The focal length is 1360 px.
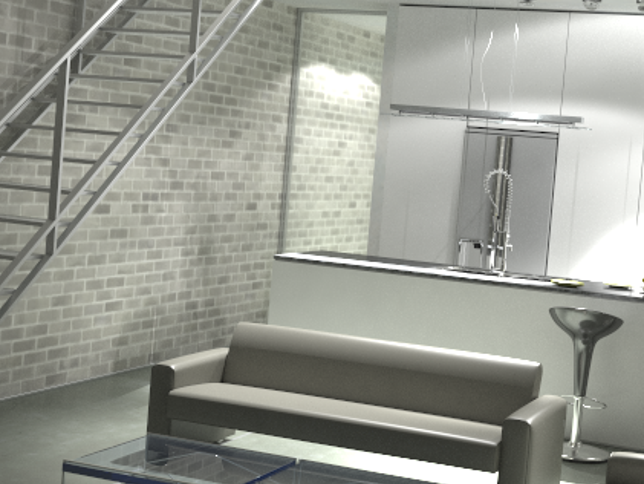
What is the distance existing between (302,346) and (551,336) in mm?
1981

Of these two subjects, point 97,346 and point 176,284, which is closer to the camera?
point 97,346

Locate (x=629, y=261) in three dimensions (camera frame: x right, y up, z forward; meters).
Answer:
(2.39, -0.15, 10.50)

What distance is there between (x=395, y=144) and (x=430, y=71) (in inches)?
26.4

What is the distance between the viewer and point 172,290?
10563 millimetres

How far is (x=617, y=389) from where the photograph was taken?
342 inches

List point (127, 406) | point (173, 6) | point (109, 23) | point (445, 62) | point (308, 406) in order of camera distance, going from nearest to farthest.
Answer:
1. point (308, 406)
2. point (127, 406)
3. point (109, 23)
4. point (173, 6)
5. point (445, 62)

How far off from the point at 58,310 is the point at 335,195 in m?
3.65

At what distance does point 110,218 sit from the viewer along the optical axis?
961cm

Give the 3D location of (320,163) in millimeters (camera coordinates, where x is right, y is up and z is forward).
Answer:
(-13, 708, 12167)

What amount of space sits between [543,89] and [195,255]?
10.1 ft

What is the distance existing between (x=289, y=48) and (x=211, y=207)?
1.92 metres

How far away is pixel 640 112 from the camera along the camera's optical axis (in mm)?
10433

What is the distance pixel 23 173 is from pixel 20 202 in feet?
0.61

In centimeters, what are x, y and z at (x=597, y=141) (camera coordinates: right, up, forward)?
(215, 78, 1057)

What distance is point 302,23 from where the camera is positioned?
40.0 feet

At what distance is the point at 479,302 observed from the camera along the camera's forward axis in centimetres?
901

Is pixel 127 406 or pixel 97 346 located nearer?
pixel 127 406

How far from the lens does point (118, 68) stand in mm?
9497

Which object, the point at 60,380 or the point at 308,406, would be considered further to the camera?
the point at 60,380

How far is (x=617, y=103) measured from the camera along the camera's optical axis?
10503mm

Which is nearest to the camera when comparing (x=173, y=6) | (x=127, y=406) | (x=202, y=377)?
(x=202, y=377)

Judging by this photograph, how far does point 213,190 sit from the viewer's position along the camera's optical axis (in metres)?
11.0
